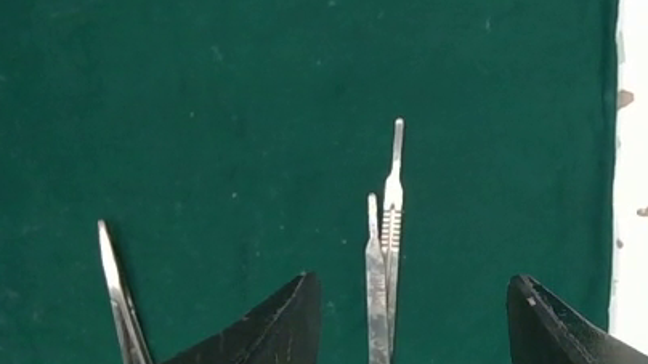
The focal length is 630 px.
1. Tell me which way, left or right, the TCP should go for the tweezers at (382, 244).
I'd say left.
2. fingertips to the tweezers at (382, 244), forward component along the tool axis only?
It's 11.4 cm.
